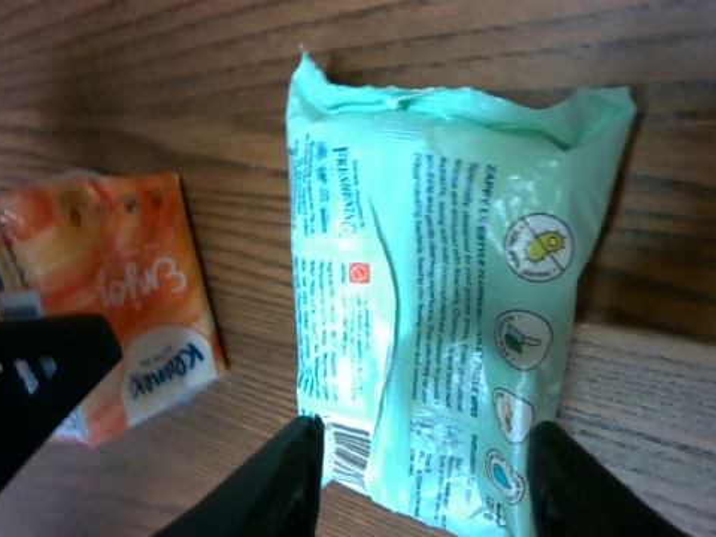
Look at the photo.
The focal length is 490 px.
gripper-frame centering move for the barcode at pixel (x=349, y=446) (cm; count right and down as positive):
[-2, 3]
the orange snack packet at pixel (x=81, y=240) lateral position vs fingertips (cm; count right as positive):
-10
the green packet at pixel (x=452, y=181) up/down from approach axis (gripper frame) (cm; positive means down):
-5
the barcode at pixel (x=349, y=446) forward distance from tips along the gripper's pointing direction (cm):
3
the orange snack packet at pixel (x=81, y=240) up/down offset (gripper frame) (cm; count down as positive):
-2
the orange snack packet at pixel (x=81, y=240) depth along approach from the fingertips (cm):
5
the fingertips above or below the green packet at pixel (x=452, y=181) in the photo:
below
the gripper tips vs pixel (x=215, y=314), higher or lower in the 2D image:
lower
